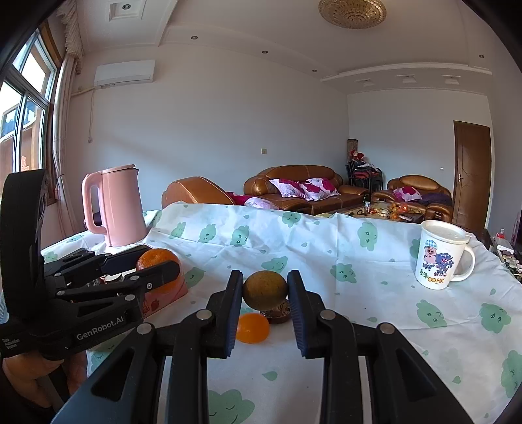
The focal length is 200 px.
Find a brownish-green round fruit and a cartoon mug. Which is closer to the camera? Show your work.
Brownish-green round fruit: pixel (265, 289), depth ≈ 10.8 cm
Cartoon mug: pixel (434, 248), depth ≈ 22.4 cm
Comparison: 10.8 < 22.4
Closer: brownish-green round fruit
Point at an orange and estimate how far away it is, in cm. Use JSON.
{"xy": [253, 325], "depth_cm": 18.8}
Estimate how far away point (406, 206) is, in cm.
178.8
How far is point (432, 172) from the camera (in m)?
2.82
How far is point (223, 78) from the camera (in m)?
2.33
